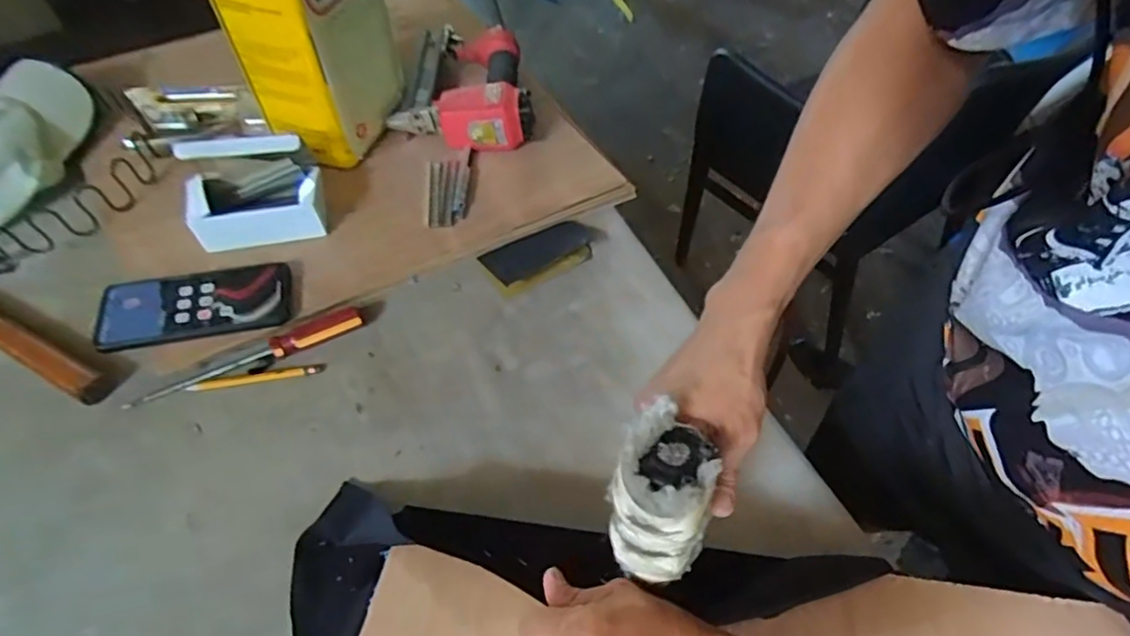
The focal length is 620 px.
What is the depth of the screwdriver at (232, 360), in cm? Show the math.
Edges: (125, 408), (366, 309)
Physical size parallel to the image plane: about 25.0 cm
Apparent size = sqrt((366 - 125)^2 + (408 - 309)^2) = 261 px
Depth = focal length * physical size / apparent size = 620 * 25.0 / 261 = 59.4 cm
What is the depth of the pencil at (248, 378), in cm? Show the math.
Edges: (186, 387), (325, 367)
Physical size parallel to the image plane: about 13.5 cm
Apparent size = sqrt((325 - 186)^2 + (387 - 367)^2) = 140 px
Depth = focal length * physical size / apparent size = 620 * 13.5 / 140 = 59.8 cm
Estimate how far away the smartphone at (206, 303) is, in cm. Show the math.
Edges: (95, 322), (294, 291)
Physical size parallel to the image plane: about 19.5 cm
Apparent size = sqrt((294 - 95)^2 + (322 - 291)^2) = 201 px
Depth = focal length * physical size / apparent size = 620 * 19.5 / 201 = 60.1 cm
